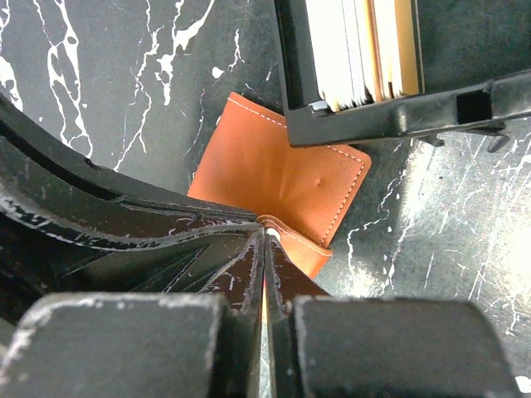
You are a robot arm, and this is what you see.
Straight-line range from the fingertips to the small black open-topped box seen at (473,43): 0.124 m.
